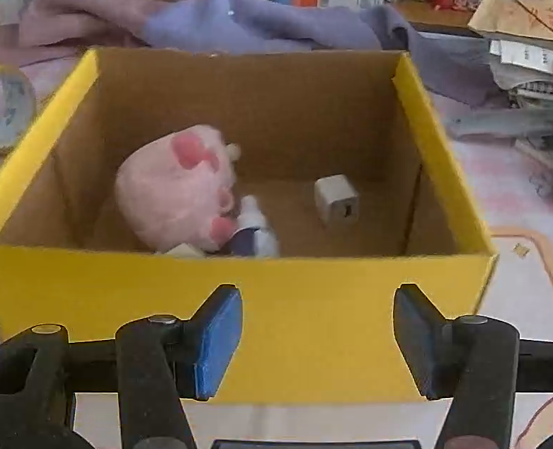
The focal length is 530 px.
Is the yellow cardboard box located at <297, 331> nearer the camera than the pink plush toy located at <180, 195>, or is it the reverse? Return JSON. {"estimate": "yellow cardboard box"}
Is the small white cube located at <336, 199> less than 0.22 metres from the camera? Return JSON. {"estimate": false}
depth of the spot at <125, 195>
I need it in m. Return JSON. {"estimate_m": 0.333}
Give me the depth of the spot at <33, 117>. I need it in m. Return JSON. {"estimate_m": 0.491}
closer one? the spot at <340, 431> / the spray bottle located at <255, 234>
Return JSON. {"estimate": "spot at <340, 431>"}
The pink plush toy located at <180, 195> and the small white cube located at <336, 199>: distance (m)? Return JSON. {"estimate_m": 0.115}
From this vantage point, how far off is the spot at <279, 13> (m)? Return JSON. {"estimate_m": 0.592}
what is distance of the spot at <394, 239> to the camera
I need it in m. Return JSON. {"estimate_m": 0.383}
